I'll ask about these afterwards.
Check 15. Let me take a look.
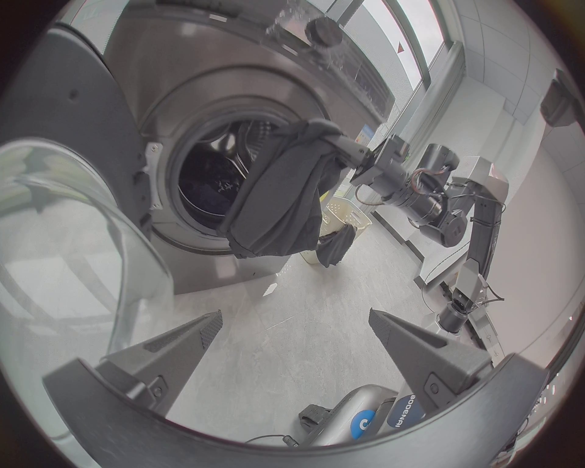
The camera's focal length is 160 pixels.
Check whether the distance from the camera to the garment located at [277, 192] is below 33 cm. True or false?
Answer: True
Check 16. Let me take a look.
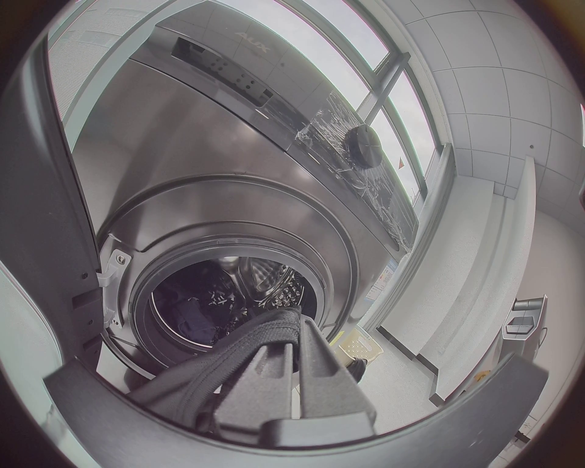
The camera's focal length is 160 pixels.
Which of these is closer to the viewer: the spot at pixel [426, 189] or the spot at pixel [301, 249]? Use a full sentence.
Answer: When the spot at pixel [426, 189] and the spot at pixel [301, 249] are compared by distance to the camera, the closer is the spot at pixel [301, 249].
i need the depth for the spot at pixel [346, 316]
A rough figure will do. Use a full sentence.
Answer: Seen from the camera, the spot at pixel [346, 316] lies at a depth of 32 cm.
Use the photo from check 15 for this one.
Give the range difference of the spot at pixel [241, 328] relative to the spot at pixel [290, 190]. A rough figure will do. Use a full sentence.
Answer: How much farther the spot at pixel [241, 328] is than the spot at pixel [290, 190] from the camera: 28 cm.
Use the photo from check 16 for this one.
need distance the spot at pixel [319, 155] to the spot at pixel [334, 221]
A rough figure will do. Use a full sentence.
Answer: The distance separating the spot at pixel [319, 155] and the spot at pixel [334, 221] is roughly 9 cm.
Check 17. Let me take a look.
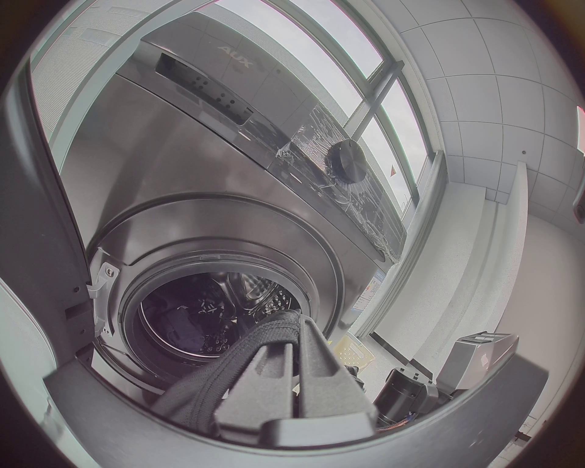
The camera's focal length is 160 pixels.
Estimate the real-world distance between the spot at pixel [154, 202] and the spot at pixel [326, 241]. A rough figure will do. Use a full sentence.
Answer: The real-world distance between the spot at pixel [154, 202] and the spot at pixel [326, 241] is approximately 22 cm.
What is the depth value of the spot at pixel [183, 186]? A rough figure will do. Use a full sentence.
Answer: From the viewpoint of this photo, the spot at pixel [183, 186] is 13 cm away.
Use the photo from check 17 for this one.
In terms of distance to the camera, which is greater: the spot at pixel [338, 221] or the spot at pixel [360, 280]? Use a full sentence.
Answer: Between the spot at pixel [338, 221] and the spot at pixel [360, 280], the one lying at greater depth is the spot at pixel [360, 280].
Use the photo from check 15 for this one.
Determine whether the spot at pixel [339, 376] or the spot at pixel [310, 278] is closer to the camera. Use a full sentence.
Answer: Between the spot at pixel [339, 376] and the spot at pixel [310, 278], the one more in the foreground is the spot at pixel [339, 376].
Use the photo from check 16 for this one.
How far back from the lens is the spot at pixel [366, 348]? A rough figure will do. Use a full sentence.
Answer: The camera sees the spot at pixel [366, 348] at a depth of 75 cm.
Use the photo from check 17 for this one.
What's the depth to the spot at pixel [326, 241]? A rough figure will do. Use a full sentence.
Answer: The depth at the spot at pixel [326, 241] is 23 cm.
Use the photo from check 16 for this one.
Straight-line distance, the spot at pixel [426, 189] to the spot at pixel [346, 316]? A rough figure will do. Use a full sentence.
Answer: The vector from the spot at pixel [426, 189] to the spot at pixel [346, 316] has a length of 237 cm.
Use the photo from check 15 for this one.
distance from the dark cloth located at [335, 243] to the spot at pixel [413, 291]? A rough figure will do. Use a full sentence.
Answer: From the dark cloth located at [335, 243] to the spot at pixel [413, 291] it is 132 cm.
